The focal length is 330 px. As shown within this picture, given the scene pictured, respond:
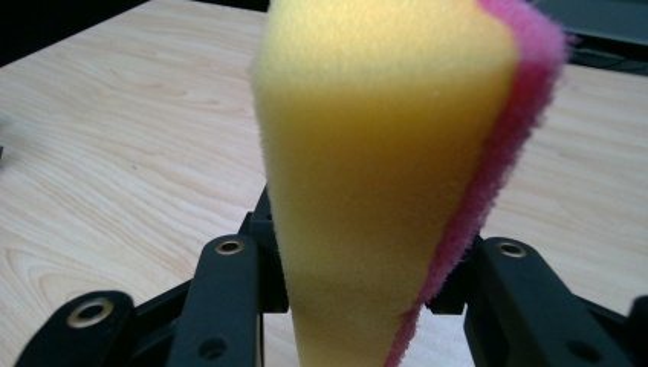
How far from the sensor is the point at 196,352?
0.045 meters

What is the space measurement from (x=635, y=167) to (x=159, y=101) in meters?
0.469

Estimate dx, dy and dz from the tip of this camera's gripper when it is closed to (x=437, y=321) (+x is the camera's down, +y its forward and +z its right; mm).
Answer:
(78, 88, 61)

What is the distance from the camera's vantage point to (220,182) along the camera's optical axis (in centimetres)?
28.9

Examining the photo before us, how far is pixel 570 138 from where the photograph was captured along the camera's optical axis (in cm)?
30.4

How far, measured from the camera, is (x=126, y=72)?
43.4 centimetres

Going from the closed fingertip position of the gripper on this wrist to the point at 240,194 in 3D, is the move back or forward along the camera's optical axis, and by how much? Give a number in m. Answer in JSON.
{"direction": "forward", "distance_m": 0.166}

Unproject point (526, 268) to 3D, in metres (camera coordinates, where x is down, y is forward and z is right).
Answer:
(0.017, 0.065, 0.040)

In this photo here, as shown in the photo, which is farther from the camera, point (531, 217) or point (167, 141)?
point (167, 141)

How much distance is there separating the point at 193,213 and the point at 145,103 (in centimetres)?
19.2

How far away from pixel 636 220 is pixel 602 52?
1839mm

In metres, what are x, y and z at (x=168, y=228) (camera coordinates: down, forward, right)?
(0.035, 0.258, -0.121)

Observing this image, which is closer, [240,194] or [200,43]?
[240,194]

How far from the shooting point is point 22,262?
9.65 inches

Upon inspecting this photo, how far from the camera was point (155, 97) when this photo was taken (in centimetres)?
39.0

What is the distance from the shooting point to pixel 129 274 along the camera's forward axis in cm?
23.3

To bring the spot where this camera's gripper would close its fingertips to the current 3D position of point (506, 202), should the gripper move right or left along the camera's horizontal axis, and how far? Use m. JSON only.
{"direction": "right", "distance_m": 0.134}

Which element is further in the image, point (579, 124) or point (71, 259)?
point (579, 124)

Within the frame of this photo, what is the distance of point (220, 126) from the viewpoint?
13.57 inches

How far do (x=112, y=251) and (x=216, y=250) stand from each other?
22.1 centimetres

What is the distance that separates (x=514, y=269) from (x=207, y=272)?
0.060 meters

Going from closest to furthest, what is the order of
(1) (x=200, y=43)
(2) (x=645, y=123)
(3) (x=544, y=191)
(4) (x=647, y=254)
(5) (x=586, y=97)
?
(4) (x=647, y=254)
(3) (x=544, y=191)
(2) (x=645, y=123)
(5) (x=586, y=97)
(1) (x=200, y=43)

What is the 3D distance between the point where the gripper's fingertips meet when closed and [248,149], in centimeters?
22.4

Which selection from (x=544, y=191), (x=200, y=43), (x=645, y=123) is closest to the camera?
(x=544, y=191)

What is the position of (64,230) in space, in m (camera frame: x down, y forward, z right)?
(0.038, 0.263, -0.207)

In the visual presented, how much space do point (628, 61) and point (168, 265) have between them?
2102 millimetres

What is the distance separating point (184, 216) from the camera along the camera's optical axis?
0.873 ft
